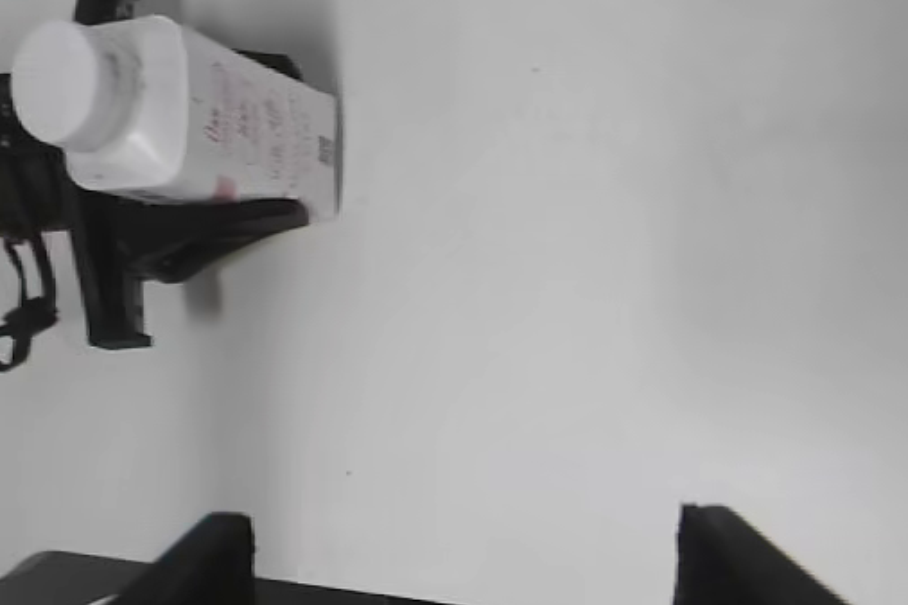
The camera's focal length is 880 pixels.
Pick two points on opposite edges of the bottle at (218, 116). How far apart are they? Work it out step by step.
Physical size ~ 13.2 cm
Opposite edges: (12, 93), (336, 130)
Size in the image = sqrt((336 - 12)**2 + (130 - 93)**2) = 326 px
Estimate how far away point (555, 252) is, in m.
0.35
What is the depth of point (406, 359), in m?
0.38
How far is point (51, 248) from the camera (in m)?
0.45
